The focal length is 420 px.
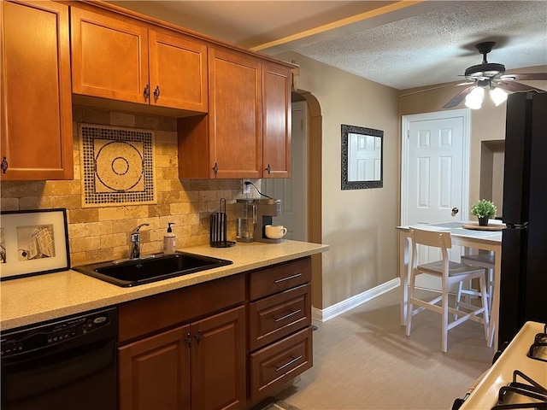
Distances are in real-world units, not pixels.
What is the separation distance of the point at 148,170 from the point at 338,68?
2299 millimetres

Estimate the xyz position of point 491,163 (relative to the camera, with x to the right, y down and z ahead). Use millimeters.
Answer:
(2412, -460, 4617)

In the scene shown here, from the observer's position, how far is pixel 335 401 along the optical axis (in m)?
2.55

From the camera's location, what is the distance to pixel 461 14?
264 centimetres

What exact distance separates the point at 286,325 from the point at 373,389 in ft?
2.50

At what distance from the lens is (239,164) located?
2623mm

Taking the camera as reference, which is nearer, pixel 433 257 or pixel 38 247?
pixel 38 247

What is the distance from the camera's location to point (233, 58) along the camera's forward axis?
252 cm

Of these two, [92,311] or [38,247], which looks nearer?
[92,311]

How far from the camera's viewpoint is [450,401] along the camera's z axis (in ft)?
8.35

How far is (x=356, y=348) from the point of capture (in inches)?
131

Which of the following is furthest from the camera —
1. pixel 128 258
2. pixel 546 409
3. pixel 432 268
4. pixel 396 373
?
pixel 432 268

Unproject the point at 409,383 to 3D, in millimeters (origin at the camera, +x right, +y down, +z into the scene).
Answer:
(907, 1186, 2771)

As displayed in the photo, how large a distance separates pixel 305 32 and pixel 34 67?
64.0 inches

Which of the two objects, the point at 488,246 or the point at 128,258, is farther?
the point at 488,246

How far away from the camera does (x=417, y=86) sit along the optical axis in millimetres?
4777

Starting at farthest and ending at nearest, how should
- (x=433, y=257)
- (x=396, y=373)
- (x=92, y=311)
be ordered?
1. (x=433, y=257)
2. (x=396, y=373)
3. (x=92, y=311)

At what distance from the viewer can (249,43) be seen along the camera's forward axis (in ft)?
9.62

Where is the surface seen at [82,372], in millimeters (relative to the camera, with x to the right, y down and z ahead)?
(-741, 651, 1614)

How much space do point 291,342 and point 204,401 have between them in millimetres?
682

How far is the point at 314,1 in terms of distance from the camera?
226 cm

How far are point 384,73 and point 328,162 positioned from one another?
1111 millimetres

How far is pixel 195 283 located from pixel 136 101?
0.94 m
